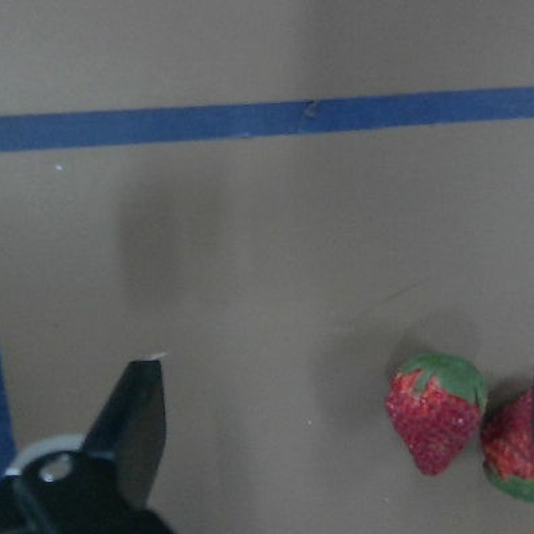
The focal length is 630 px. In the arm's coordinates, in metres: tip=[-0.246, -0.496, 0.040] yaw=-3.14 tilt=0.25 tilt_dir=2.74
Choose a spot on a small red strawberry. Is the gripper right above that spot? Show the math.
Small red strawberry: pixel (439, 396)
Where the gripper would land: (308, 301)
Gap right in the image ≈ 0.036 m
Gap up in the image ≈ -0.026 m
Image right, in the arm's axes = (cos(yaw), sin(yaw)) = (cos(-3.14), sin(-3.14)) = (-1.000, -0.002)
Image up, in the arm's axes = (-sin(yaw), cos(yaw)) = (0.002, -1.000)
Move = gap right · image right + gap up · image up = 0.036 · (-1.000, -0.002) + (-0.026) · (0.002, -1.000) = (-0.036, 0.026) m
Target = tip + move = (-0.246, -0.496) + (-0.036, 0.026) = (-0.282, -0.470) m
Length of the move = √((-0.036)² + 0.026²) = 0.044 m
Lined up (within 0.02 m)? 0.044 ≥ 0.02, so no
